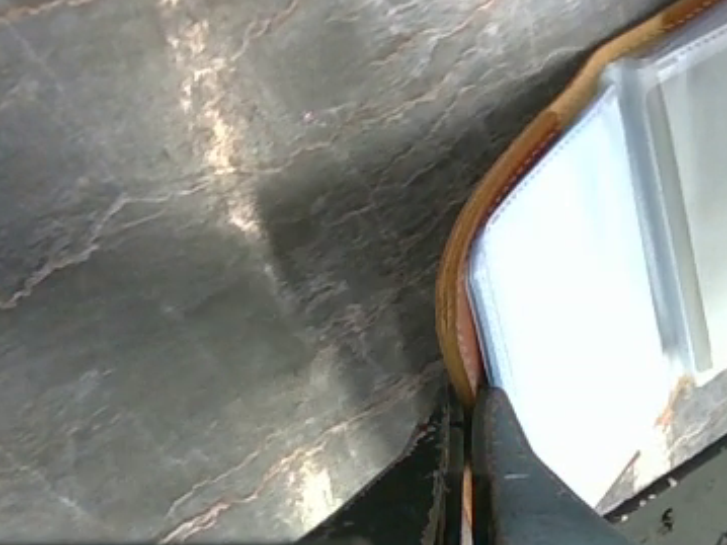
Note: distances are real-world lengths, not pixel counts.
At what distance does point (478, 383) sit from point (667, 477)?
0.124 metres

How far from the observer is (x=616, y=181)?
6.62 inches

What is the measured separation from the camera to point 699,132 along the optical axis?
17.0cm

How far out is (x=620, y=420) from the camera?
17.9cm

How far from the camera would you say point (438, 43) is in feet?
0.493

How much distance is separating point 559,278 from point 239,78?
0.070 meters

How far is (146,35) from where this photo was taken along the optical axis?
12.7 centimetres

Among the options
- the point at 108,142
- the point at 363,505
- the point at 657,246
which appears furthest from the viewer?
the point at 657,246

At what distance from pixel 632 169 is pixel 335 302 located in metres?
0.073

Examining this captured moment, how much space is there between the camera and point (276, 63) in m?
0.137

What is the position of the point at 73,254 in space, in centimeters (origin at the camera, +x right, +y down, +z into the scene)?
(-4.5, -0.3, 13.1)

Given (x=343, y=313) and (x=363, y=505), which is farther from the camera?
(x=343, y=313)

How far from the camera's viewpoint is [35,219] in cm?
12.7

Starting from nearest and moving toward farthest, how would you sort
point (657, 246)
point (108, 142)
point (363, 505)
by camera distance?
point (363, 505) < point (108, 142) < point (657, 246)

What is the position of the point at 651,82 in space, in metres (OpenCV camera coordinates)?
(0.060, -0.040, 0.161)

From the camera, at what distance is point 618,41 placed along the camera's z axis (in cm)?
16.8

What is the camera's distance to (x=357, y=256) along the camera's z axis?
156 mm

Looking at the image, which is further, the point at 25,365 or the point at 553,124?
the point at 553,124

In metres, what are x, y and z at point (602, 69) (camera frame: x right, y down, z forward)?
(0.052, -0.044, 0.168)

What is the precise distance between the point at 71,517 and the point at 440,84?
0.103 metres

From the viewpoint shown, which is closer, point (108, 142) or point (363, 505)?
point (363, 505)

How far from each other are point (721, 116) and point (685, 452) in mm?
114

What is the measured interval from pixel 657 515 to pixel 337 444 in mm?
126
